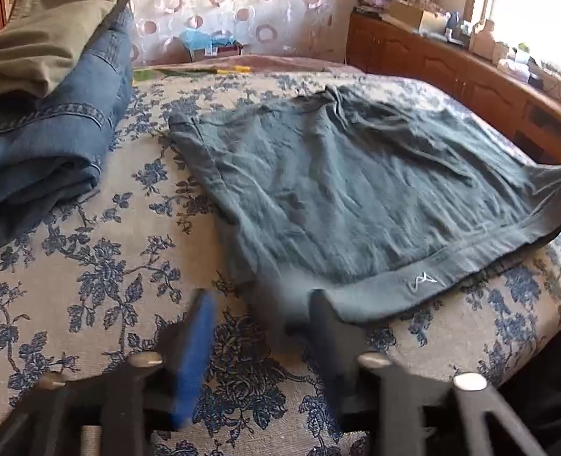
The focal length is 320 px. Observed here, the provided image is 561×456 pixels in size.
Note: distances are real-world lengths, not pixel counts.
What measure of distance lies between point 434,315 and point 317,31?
2337mm

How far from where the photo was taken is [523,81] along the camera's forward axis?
1161mm

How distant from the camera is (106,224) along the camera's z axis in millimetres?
206

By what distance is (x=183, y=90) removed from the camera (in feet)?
1.294

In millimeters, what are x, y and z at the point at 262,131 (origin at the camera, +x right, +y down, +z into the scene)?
(-16, -92, 304)

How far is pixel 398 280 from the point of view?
19.6 cm

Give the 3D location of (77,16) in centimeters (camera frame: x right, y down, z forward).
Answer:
(-15.8, -16.8, 18.1)

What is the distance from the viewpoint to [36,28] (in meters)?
0.153

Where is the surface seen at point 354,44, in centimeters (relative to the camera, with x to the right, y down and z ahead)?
(55.9, -133.0, 208.0)

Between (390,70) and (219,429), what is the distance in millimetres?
2158

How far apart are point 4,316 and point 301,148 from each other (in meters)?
0.270

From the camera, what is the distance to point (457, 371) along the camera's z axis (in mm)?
155

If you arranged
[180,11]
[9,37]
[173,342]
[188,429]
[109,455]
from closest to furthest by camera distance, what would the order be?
[109,455] < [173,342] < [188,429] < [9,37] < [180,11]

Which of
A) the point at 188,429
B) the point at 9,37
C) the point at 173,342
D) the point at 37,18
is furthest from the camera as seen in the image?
the point at 37,18

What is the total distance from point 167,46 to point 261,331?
2.136 metres

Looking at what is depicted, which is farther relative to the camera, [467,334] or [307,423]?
[467,334]

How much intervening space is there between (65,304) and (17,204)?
3.65 inches

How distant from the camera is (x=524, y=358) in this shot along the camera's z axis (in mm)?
166

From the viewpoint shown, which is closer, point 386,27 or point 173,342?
point 173,342

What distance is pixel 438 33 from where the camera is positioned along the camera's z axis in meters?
1.557

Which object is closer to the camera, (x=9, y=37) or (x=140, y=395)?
(x=140, y=395)

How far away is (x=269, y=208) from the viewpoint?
0.225 m

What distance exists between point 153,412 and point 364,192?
0.226 meters
